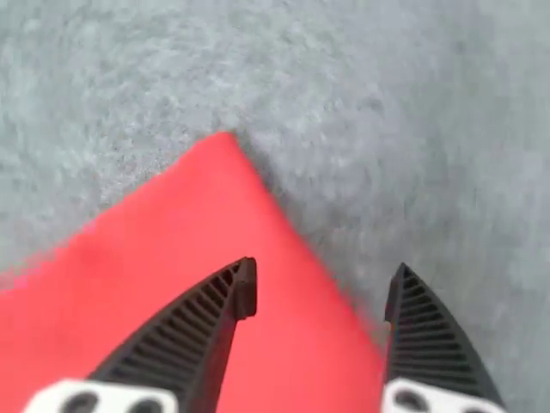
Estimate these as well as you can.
Prompt: For this image, determine the depth of the spot at pixel <436, 318>.
Response: It's roughly 100 millimeters from the lens.

Prompt: Calculate the distance from the spot at pixel <483, 152> to the red shirt seen at <173, 285>.
Response: Roughly 175 millimeters in a straight line.

Prompt: Camera-to-spot at pixel <255, 327> range?
Response: Roughly 189 millimeters from the viewpoint.

Prompt: How far does the red shirt seen at <173, 285> lie from the point of view of this shot?
Response: Close to 189 millimeters.

Prompt: Relative to the camera, is the spot at pixel <321, 58> nearer than the spot at pixel <464, 384>? True or false?
Response: False.

Prompt: Length of the straight line joining the spot at pixel <436, 318> and the spot at pixel <255, 327>?
Response: My estimate is 108 millimeters.

Prompt: What distance separates the spot at pixel <483, 152> from the camera?
Response: Close to 208 millimeters.

Prompt: Using depth, how far is the spot at pixel <464, 384> from the spot at pixel <140, 139>?
Response: I get 174 millimeters.

